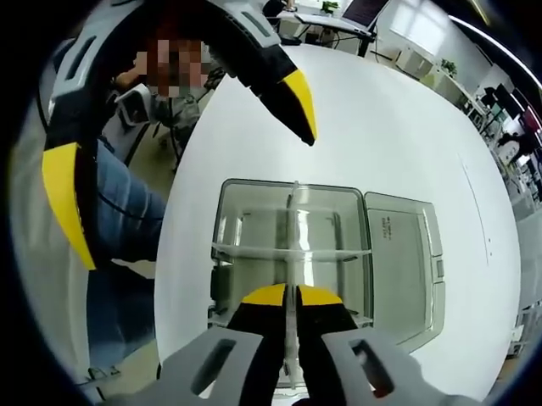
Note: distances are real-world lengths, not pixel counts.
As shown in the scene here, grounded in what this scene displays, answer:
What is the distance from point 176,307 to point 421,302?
0.261 m

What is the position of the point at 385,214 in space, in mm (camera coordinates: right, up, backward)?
(115, -11, -153)

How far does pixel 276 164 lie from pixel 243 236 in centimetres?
9.1

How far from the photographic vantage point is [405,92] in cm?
34.3

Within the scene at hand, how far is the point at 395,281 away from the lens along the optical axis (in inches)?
5.32

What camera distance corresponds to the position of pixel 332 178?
19.8 cm

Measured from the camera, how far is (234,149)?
21.2cm

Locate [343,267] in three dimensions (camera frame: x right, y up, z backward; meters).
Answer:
(0.069, -0.062, -0.153)

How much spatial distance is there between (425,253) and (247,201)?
0.215m

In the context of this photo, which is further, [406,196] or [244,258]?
[406,196]

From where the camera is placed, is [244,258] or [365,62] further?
[365,62]

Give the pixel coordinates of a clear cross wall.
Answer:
(338, 253)

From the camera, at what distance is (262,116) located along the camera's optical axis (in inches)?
9.42

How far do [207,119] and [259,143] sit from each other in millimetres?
98

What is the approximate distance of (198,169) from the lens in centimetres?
19.9

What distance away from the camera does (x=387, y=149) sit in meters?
0.225

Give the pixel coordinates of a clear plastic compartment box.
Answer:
[254, 224]

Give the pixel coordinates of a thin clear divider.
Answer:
[293,275]

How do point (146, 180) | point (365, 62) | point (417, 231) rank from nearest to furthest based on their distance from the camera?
point (417, 231) < point (365, 62) < point (146, 180)

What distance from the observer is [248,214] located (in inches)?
6.97
